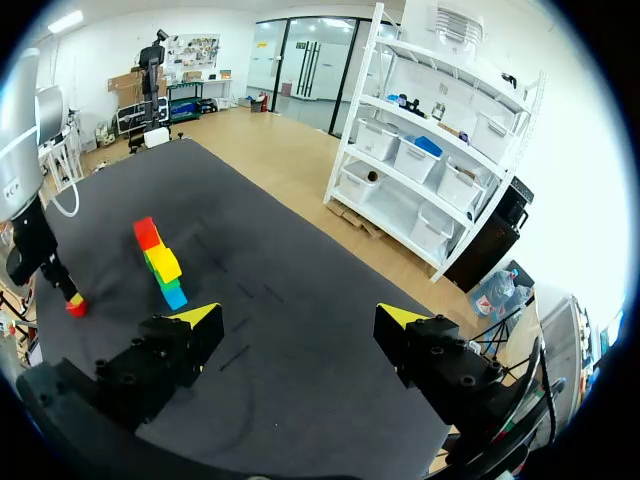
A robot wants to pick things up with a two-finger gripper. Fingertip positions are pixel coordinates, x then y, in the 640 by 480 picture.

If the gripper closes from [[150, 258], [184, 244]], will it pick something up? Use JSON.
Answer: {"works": false, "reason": "slips"}

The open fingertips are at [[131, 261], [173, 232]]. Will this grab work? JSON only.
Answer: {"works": true}

